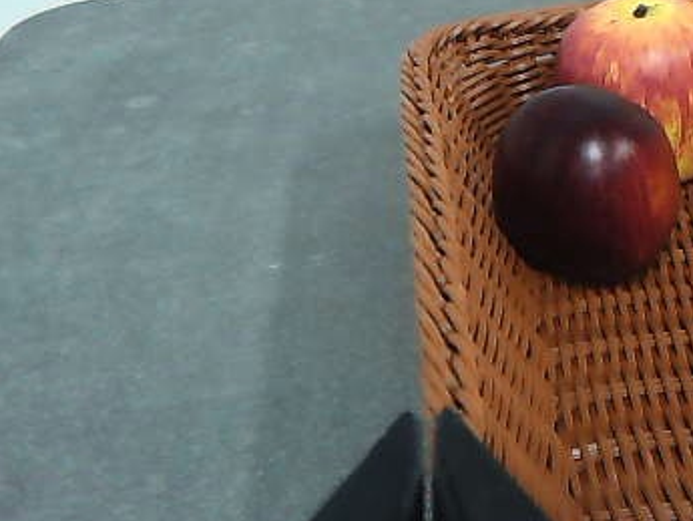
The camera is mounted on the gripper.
The dark red-purple fruit at (585, 184) is at a depth of 288 mm.
Checking the point at (203, 95) against the wicker basket at (515, 401), the one with less depth is the wicker basket at (515, 401).
The red-yellow apple at (655, 67) appears at a camera distance of 317 mm.
From the viewpoint of this photo, the point at (579, 85) is 310 mm away.
When the point at (663, 252) and the point at (460, 411) are compared by camera distance, the farther is the point at (663, 252).
From the lens, the point at (669, 399) is about 268 mm away.
